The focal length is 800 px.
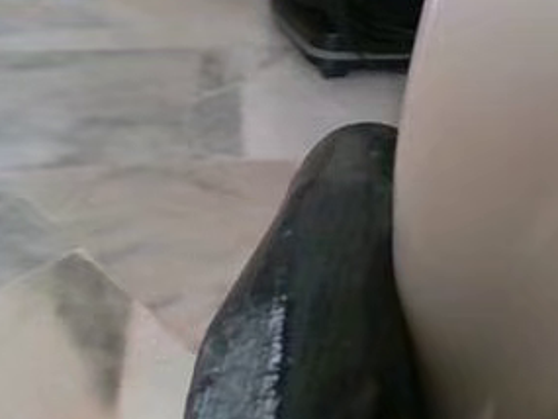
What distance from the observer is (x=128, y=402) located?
2.847 feet

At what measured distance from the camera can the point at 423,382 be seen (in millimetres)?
64

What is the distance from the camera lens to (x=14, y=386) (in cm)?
87.8

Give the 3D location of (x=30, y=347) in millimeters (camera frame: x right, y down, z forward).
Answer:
(-265, 148, 910)

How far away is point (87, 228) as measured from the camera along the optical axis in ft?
3.376

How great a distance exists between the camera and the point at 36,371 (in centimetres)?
89.1

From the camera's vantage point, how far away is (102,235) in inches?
40.25

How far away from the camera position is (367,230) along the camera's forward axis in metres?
0.064

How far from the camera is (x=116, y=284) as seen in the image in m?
0.970

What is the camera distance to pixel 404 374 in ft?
0.189

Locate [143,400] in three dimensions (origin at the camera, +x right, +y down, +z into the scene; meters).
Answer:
(-0.138, 0.199, 0.870)

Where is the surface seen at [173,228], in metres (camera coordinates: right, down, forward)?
(-0.131, 0.022, 1.035)
